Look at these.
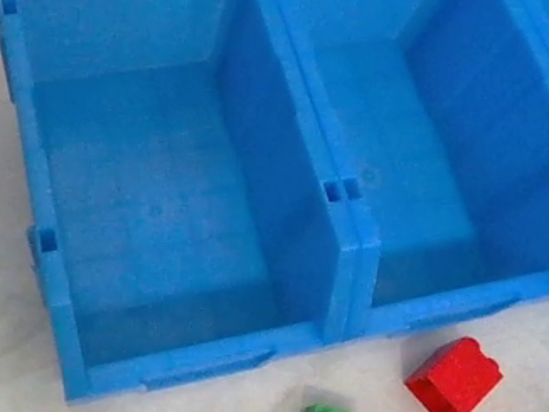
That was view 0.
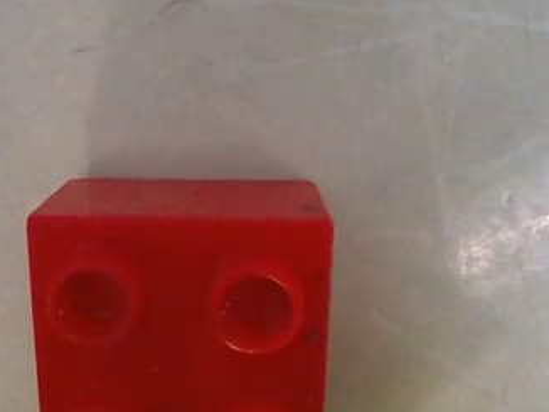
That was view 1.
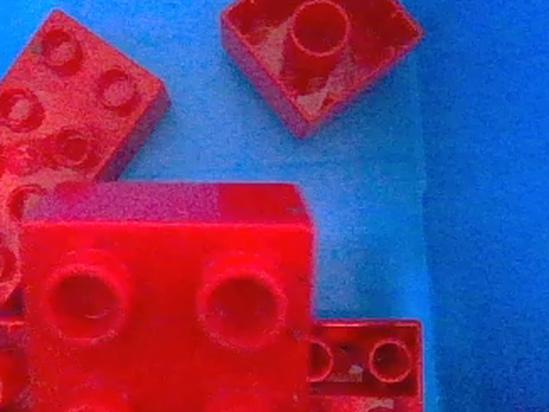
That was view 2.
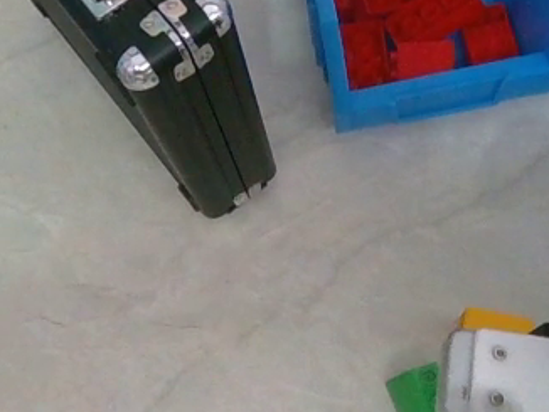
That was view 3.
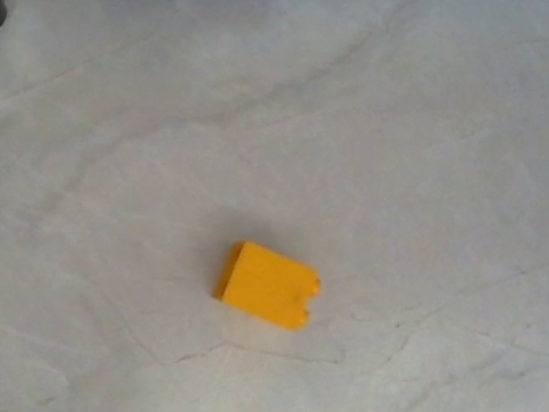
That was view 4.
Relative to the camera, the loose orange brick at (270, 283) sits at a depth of 12.5 inches.
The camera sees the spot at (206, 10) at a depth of 13.9 inches.
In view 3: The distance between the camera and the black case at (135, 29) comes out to 12.4 inches.
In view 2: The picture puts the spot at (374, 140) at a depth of 6.5 inches.
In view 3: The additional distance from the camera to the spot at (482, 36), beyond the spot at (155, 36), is 7.7 inches.
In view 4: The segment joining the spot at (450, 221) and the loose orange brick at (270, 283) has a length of 4.6 inches.
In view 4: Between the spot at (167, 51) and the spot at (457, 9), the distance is 6.4 inches.
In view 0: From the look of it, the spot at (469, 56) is 18.1 inches from the camera.
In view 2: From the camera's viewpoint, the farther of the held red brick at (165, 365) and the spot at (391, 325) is the spot at (391, 325).
